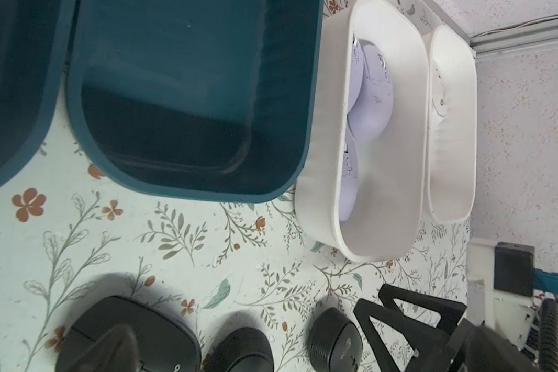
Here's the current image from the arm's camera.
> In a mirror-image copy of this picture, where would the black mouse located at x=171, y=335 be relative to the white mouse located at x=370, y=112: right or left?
right
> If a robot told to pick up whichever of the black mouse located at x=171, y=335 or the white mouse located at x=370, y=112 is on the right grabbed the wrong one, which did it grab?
the black mouse
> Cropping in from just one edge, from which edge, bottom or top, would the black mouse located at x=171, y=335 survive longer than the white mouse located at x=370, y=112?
top
